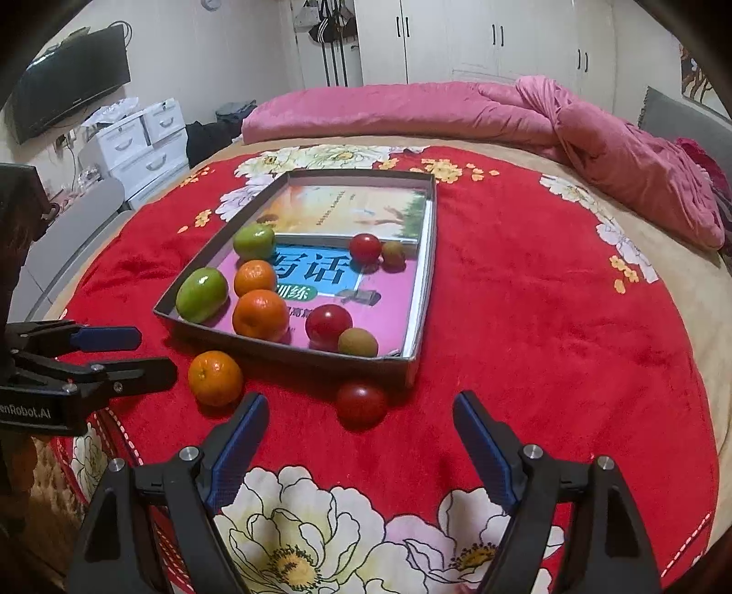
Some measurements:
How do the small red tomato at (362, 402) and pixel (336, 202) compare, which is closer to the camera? The small red tomato at (362, 402)
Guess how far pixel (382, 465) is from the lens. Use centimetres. 14.7 cm
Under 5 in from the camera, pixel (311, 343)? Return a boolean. False
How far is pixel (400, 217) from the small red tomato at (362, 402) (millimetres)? 219 mm
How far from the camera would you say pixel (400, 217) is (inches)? 11.8 in
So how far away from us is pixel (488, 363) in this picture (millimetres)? 180 mm
